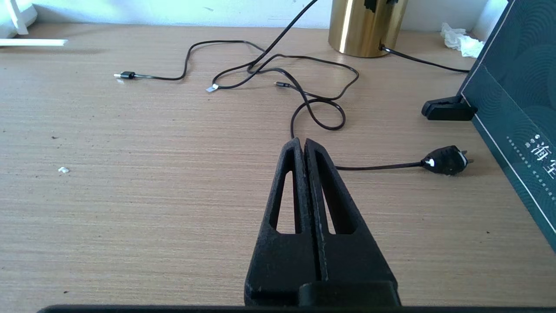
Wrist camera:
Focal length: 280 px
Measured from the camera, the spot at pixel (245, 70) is 0.45 m away.
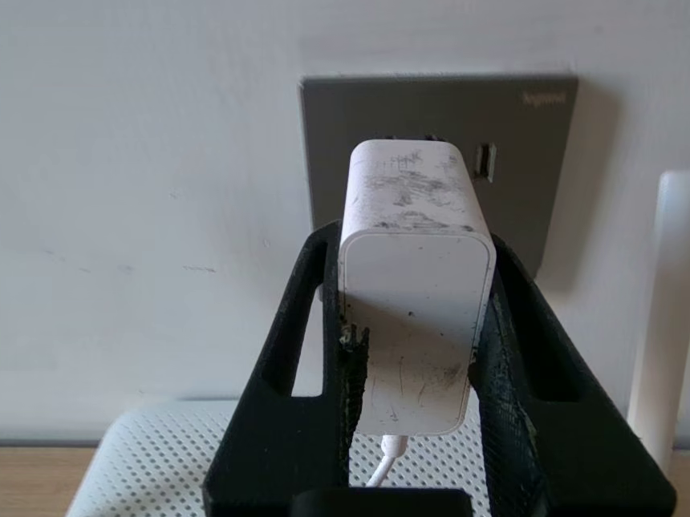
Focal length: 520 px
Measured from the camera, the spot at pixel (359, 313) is 0.10 m away.
